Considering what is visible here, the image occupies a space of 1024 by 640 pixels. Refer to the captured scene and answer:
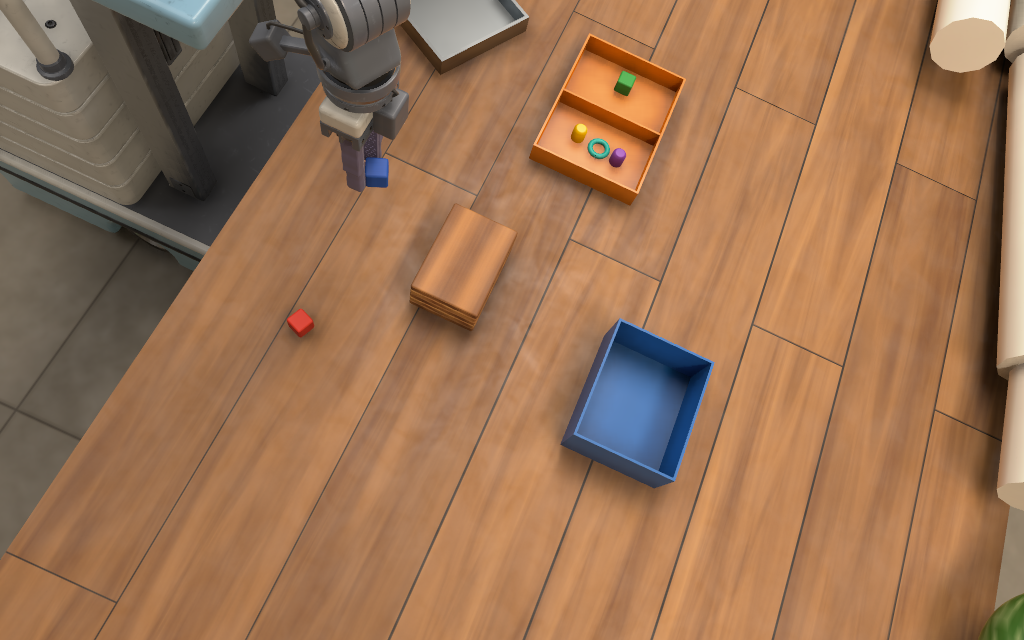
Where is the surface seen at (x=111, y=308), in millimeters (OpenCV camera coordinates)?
(-902, -26, 1651)

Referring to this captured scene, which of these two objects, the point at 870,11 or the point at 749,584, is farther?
the point at 870,11

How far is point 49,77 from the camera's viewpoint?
1135mm

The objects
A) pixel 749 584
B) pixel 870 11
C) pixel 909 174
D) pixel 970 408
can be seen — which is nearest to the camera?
pixel 749 584

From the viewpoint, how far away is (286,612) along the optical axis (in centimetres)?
80.4

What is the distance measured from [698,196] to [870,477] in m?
0.450

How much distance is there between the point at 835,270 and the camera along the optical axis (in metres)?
1.068

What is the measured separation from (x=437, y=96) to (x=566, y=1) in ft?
0.920

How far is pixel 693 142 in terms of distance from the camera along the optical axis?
1.102 m

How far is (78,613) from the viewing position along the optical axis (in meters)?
0.772

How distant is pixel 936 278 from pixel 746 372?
1.173ft

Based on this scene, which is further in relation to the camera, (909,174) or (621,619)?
(909,174)

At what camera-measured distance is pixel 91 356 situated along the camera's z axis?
63.37 inches

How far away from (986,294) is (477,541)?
842 millimetres

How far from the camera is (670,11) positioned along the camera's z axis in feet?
3.874

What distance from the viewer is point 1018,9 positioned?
119.4 cm

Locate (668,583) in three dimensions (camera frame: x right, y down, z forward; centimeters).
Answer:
(18.8, 31.7, 88.1)

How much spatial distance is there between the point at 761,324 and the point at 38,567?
92.0cm

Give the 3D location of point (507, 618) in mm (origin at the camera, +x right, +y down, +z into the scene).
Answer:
(-5, 341, 839)

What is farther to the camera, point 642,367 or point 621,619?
point 642,367

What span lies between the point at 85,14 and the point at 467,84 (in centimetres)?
55.9

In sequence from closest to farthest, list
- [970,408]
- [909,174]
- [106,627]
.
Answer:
[106,627], [970,408], [909,174]

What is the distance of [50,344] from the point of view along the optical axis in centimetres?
160.4
